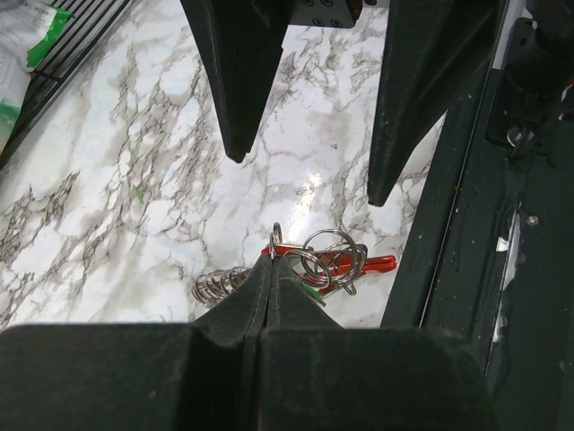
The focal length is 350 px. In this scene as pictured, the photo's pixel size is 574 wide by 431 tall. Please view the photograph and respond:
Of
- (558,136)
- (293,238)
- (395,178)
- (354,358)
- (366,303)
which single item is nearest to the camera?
(354,358)

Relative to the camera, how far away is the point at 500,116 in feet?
1.33

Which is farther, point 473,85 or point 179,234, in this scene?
point 473,85

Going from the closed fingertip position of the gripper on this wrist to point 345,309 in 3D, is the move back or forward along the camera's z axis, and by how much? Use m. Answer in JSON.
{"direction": "forward", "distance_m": 0.192}

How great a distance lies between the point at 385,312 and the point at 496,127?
0.25 meters

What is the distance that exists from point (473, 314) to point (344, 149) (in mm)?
218

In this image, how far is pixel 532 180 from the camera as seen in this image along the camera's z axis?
14.89 inches

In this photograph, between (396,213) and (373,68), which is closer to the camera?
(396,213)

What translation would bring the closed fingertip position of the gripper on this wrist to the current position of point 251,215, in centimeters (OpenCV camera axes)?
(-3.5, -2.4, 23.2)

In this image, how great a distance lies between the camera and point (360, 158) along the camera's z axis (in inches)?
15.75

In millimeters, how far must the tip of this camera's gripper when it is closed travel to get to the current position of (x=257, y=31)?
106

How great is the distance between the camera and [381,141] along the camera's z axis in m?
0.12

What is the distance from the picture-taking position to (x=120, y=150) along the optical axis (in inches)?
16.47

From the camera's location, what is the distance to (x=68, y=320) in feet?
1.14

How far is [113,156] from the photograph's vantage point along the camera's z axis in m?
0.41

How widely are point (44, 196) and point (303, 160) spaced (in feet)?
0.99

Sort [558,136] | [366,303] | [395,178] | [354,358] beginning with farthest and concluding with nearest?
[558,136] → [366,303] → [395,178] → [354,358]

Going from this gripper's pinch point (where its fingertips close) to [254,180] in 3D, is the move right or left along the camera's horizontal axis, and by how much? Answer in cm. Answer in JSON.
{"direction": "left", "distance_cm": 3.3}

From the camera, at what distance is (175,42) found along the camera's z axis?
0.48 m

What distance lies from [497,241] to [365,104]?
0.21 metres

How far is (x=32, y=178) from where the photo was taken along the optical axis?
0.41 m

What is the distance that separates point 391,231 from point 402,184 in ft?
0.19

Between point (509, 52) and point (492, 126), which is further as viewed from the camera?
point (509, 52)

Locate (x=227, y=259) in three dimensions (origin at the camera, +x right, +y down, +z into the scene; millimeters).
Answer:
(-64, 41, 364)

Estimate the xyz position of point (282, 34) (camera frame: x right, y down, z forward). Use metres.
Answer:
(-0.003, -0.095, 0.179)

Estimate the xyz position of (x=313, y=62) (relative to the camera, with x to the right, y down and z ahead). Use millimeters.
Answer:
(31, -204, 454)

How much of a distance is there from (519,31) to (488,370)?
41.3 centimetres
